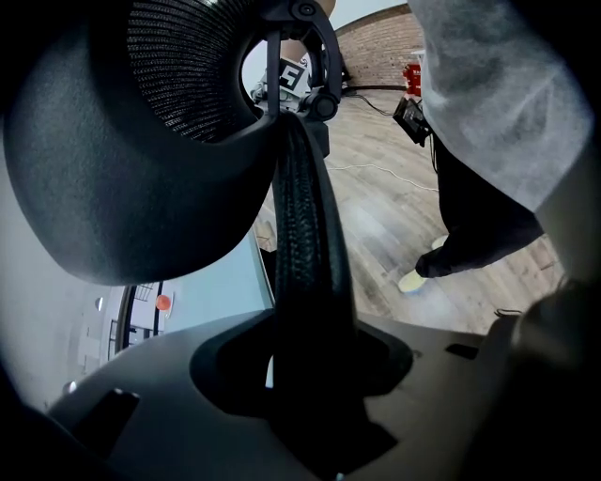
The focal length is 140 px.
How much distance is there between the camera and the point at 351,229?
1060 millimetres

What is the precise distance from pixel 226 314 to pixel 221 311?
32 mm

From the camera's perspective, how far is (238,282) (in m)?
0.332

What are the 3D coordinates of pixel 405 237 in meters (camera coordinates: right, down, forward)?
(0.702, -0.020, 0.827)

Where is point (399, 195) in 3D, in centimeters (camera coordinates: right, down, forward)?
(77.4, -34.7, 95.3)

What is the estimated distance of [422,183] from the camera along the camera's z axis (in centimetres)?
88.1

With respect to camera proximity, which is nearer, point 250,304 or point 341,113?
point 250,304

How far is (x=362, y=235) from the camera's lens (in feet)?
3.278

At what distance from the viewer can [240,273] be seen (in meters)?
0.340

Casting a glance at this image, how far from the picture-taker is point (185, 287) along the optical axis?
52.4 cm

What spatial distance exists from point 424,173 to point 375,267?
36.06 inches

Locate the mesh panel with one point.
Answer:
(188, 56)

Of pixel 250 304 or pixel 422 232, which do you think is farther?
pixel 422 232

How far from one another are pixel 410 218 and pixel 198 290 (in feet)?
4.156

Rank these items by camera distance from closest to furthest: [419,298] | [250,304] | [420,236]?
1. [250,304]
2. [419,298]
3. [420,236]

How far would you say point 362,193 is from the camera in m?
1.141

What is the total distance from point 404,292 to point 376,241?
381mm

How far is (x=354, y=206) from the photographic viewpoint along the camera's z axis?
113.1cm
